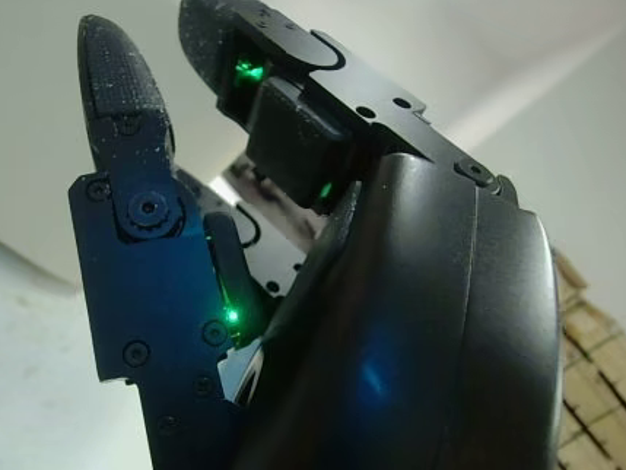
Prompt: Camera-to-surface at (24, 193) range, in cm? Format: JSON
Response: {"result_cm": 22.1}

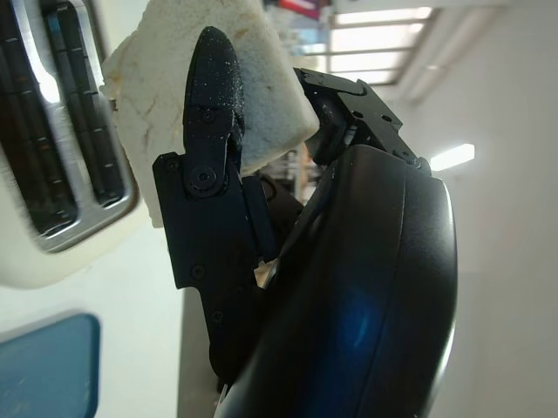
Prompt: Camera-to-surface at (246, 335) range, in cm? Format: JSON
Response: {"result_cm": 7.4}

